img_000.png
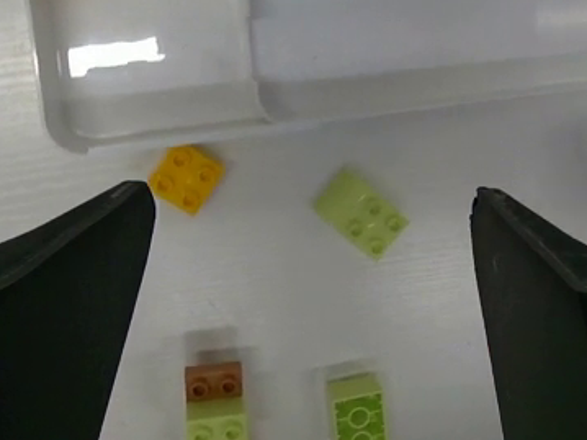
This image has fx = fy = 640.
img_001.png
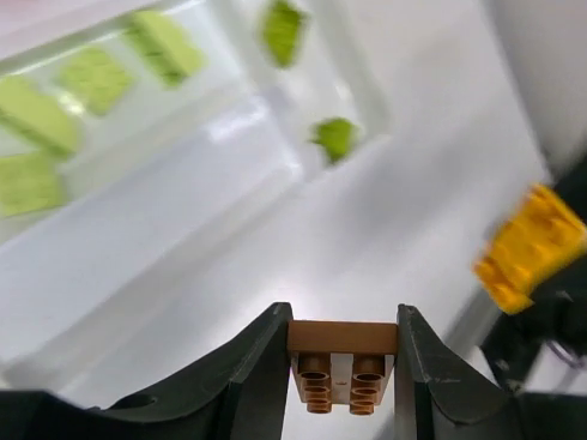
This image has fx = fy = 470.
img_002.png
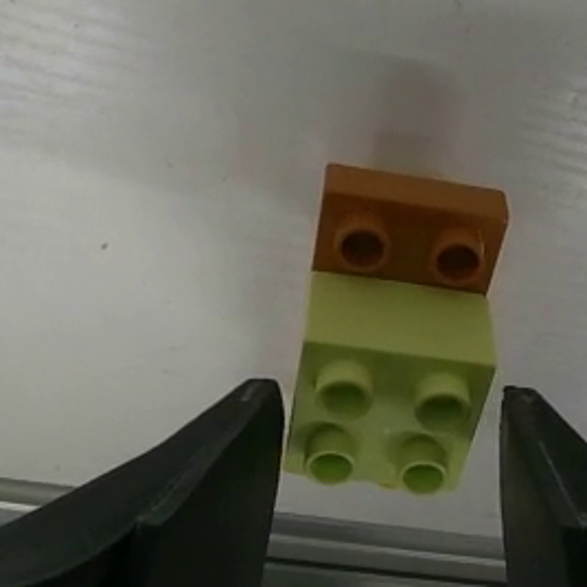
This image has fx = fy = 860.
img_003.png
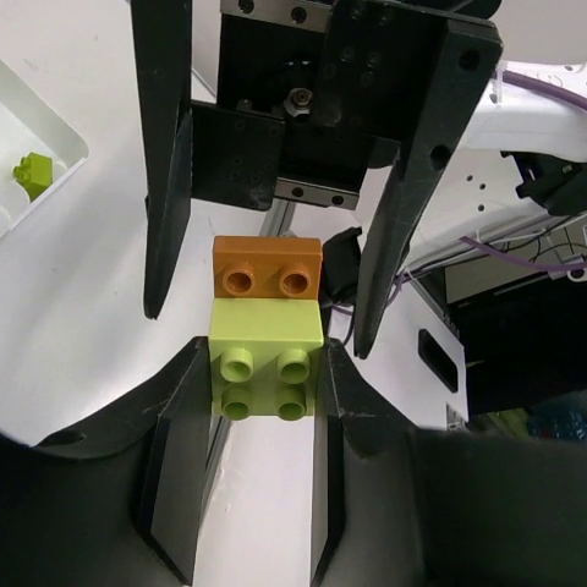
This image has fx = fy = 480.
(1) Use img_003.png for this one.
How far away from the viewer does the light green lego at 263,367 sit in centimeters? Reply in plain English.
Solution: The camera is separated from the light green lego at 263,367 by 11.7 centimeters.
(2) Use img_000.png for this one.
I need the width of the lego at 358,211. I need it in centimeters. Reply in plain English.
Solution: The span of the lego at 358,211 from edge to edge is 3.3 centimeters.
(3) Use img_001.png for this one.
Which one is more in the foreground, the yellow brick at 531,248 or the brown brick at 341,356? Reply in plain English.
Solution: Between the yellow brick at 531,248 and the brown brick at 341,356, the one more in the foreground is the brown brick.
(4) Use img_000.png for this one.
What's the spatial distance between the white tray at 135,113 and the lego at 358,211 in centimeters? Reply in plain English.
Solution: In the real scene, the white tray at 135,113 and the lego at 358,211 are separated by 13.6 centimeters, point to point.
